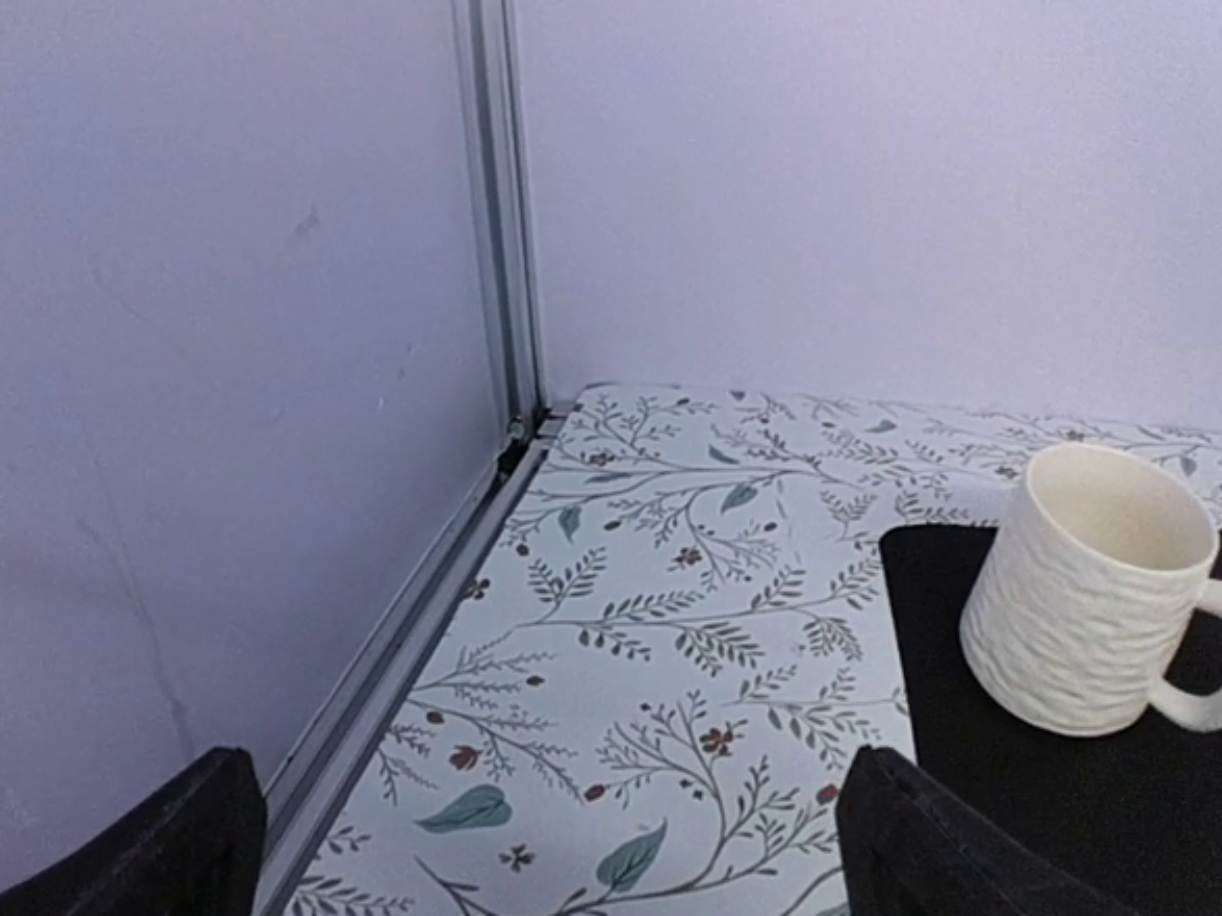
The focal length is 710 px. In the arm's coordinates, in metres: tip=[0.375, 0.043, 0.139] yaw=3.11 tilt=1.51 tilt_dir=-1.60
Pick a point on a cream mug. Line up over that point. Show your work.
Cream mug: pixel (1089, 588)
Going straight down, the gripper lands: below the picture
Offset right in the picture ~ 0.182 m
Offset up in the picture ~ 0.088 m
Picture right, in the arm's axes = (cos(yaw), sin(yaw)) = (cos(3.11), sin(3.11)) = (-1.000, 0.032)
Picture up, in the arm's axes = (-sin(yaw), cos(yaw)) = (-0.032, -1.000)
Move = offset right * picture right + offset up * picture up = 0.182 * (-1.000, 0.032) + 0.088 * (-0.032, -1.000) = (-0.185, -0.082) m
New position = tip + move = (0.375, 0.043) + (-0.185, -0.082) = (0.190, -0.039) m
Length of the move = sqrt((-0.185)**2 + (-0.082)**2) = 0.202 m
Lined up before the move (within 0.02 m)? 0.202 >= 0.02, so no
